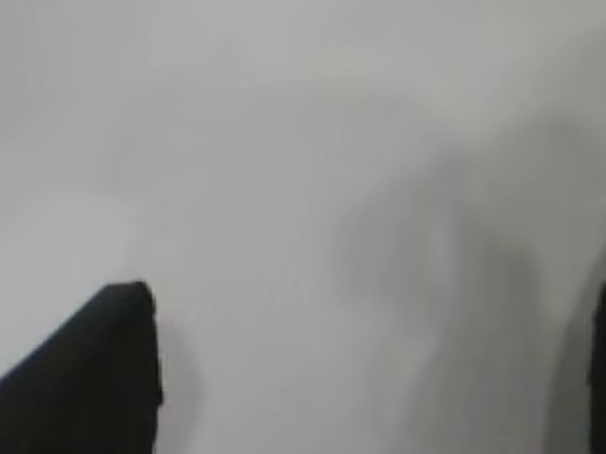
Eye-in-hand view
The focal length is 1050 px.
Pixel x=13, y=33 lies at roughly 259 millimetres from the camera.
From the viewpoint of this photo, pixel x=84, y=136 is 260 millimetres away.
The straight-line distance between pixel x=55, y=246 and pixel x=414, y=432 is 104 millimetres.
